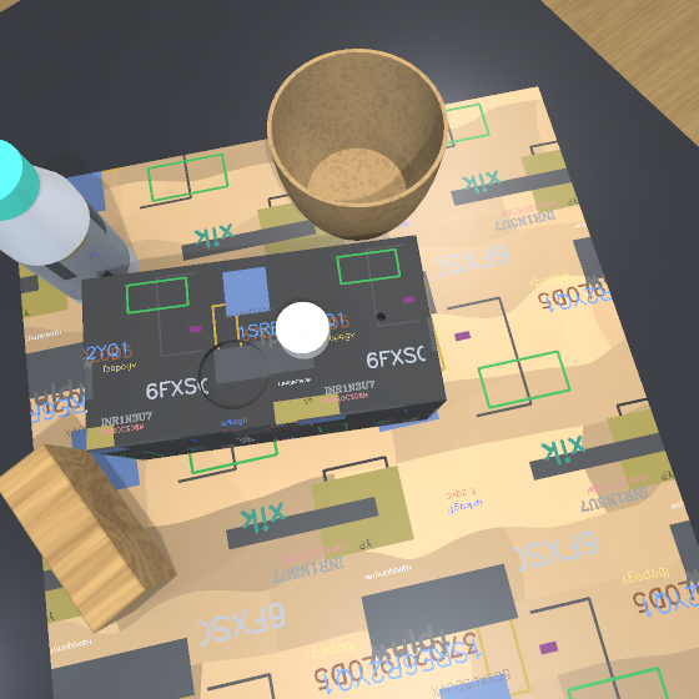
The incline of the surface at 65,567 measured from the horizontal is 0 degrees.
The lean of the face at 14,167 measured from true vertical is 90 degrees.
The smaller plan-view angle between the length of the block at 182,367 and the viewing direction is 83 degrees.
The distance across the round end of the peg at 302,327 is 2 cm.
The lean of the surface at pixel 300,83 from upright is 2 degrees.
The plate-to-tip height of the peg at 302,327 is 1 cm.
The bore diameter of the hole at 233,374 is 3 cm.
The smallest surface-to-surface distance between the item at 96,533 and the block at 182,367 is 2 cm.
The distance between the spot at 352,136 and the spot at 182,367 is 18 cm.
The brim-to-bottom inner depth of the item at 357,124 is 6 cm.
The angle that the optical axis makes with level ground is 76 degrees.
